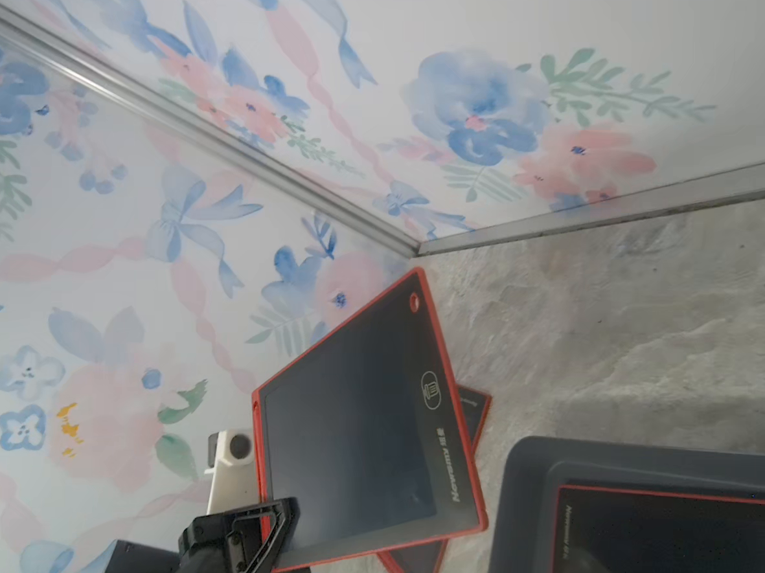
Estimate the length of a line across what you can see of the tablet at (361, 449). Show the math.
True size ~ 14.6 cm
Edges: (337, 327), (382, 550)
Size in pixels = sqrt((382 - 337)**2 + (550 - 327)**2) = 227 px
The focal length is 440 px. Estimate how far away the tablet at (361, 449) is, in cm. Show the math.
Depth = focal length * true size / size in pixels = 440 * 14.6 / 227 = 28.3 cm
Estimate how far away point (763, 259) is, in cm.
27.5
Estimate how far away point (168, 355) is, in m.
0.684
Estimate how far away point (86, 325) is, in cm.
63.0
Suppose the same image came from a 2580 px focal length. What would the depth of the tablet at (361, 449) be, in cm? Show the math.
Depth = focal length * true size / size in pixels = 2580 * 14.6 / 227 = 165.9 cm
